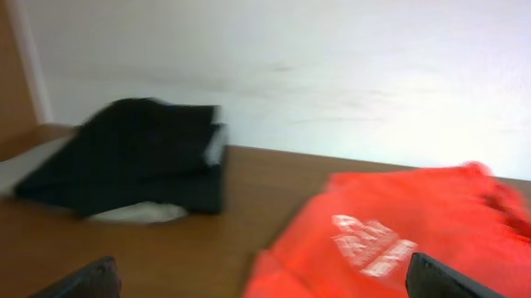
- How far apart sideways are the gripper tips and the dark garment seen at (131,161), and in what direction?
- 7.8 inches to the left.
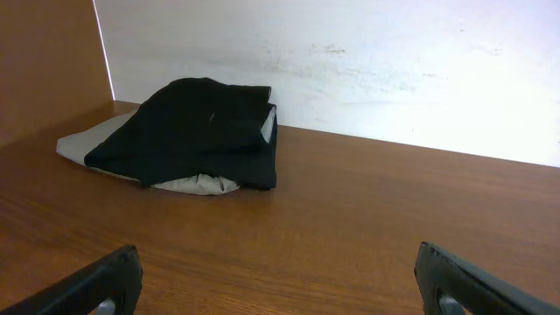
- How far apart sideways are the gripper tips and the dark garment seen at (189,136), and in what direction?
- 5.7 inches to the left.
